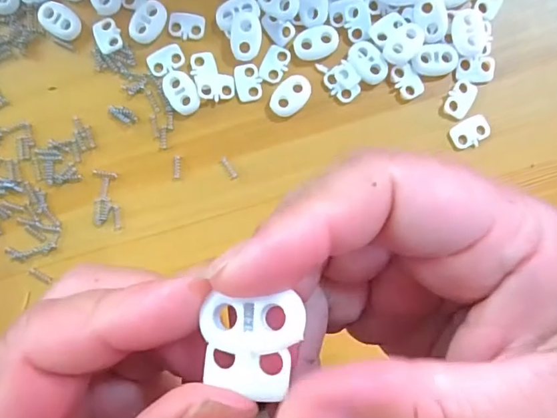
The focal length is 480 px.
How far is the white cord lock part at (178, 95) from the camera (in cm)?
23.8
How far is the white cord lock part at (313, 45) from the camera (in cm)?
23.6
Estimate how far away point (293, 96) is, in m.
0.235
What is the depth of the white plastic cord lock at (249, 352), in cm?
9.7
